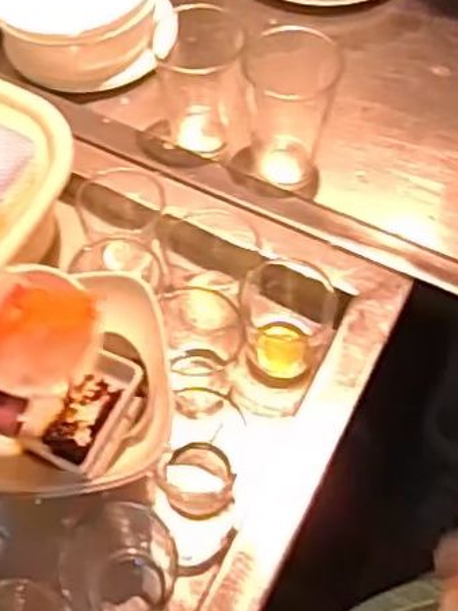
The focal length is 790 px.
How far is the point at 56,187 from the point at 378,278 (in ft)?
0.948

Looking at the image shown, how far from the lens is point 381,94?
0.840 meters

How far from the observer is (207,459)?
2.175 feet

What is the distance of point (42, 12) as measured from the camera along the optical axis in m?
0.800

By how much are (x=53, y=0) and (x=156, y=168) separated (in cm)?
22.7

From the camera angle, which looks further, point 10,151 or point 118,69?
point 118,69

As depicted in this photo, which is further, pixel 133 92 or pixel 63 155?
pixel 133 92

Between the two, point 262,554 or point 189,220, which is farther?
point 189,220

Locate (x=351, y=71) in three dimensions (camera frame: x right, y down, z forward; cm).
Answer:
(13.1, -25.1, 84.0)

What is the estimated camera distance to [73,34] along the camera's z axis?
2.646ft

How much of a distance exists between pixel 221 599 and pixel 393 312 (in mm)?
266

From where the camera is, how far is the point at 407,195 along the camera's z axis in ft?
2.600

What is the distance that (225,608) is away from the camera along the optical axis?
0.566 metres

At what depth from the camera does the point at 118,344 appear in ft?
1.742

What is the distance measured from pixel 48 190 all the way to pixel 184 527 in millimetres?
297

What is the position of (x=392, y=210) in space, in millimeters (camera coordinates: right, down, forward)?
(159, -94, 787)

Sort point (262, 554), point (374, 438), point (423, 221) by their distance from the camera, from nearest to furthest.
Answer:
point (262, 554) → point (423, 221) → point (374, 438)

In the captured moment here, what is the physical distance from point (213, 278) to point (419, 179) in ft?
0.767

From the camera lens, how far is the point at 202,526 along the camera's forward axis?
0.645 m

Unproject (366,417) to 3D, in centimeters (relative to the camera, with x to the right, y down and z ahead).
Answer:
(20.8, 16.9, 125.6)

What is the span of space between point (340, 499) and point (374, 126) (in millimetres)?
682

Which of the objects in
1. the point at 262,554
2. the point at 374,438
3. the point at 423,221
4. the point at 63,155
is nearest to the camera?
the point at 262,554

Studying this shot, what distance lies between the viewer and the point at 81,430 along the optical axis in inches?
20.91
